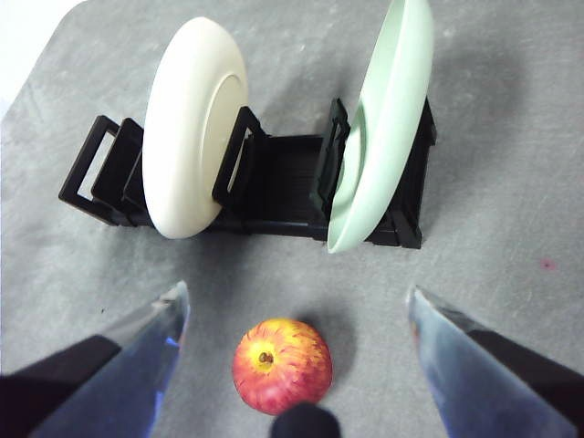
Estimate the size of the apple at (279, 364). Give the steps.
Physical span ~ 7.4 cm
Edge pixels: (233, 378), (328, 350)
Span in pixels = sqrt((328 - 233)**2 + (378 - 350)**2) = 99 px
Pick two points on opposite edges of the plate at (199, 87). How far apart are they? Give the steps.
Physical span ~ 17.8 cm
Edge pixels: (164, 235), (217, 25)
Span in pixels = sqrt((217 - 164)**2 + (235 - 25)**2) = 217 px
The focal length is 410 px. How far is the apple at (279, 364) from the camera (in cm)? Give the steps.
Distance from the camera = focal length * physical span / span in pixels = 410 * 7.4 / 99 = 30.6 cm
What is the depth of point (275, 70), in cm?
53.2
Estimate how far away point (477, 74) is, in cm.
40.2
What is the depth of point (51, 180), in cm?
64.0
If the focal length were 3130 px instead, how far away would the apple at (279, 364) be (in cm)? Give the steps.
Distance from the camera = focal length * physical span / span in pixels = 3130 * 7.4 / 99 = 234.0 cm
